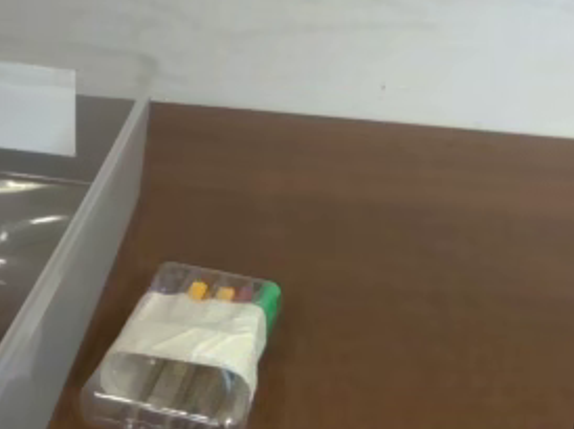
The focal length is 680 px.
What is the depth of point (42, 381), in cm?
26.5
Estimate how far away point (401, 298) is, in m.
0.411
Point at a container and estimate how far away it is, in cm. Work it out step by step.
Pixel: (170, 390)
Opposite edges: (112, 347), (254, 387)
Apparent span = sqrt((254 - 112)^2 + (387 - 347)^2) = 148 px
Physical span: about 6.5 cm
Depth = focal length * physical span / apparent span = 680 * 6.5 / 148 = 29.9 cm
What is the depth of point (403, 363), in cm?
36.2
